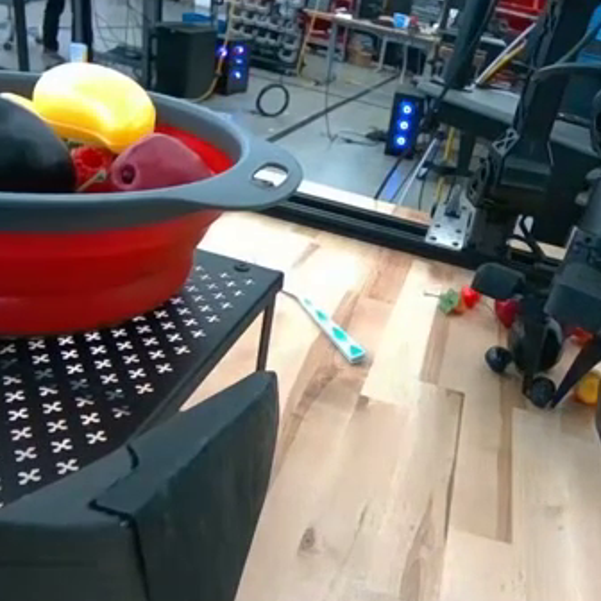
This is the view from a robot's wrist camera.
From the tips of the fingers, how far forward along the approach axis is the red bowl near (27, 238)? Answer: Roughly 8.8 centimetres.
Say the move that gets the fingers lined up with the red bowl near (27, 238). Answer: 12.9 centimetres left and 0.9 centimetres up.
